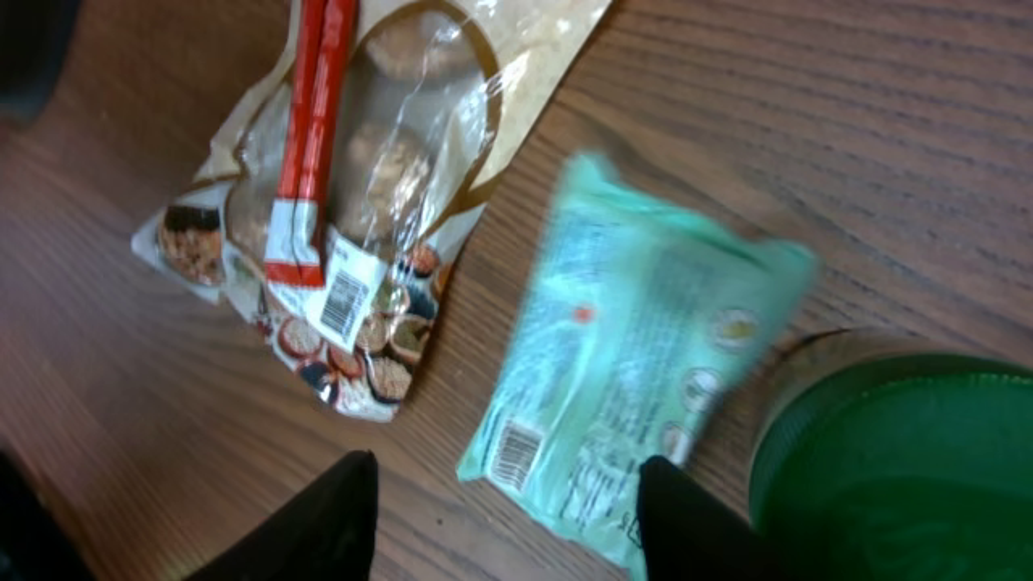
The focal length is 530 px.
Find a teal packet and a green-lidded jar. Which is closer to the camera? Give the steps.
Teal packet: pixel (662, 300), depth ≈ 16.0 cm
Green-lidded jar: pixel (891, 473), depth ≈ 8.1 cm
Compare the depths: 8.1 < 16.0
Closer: green-lidded jar
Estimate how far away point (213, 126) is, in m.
0.280
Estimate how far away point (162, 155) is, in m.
0.298
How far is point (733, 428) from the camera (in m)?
0.173
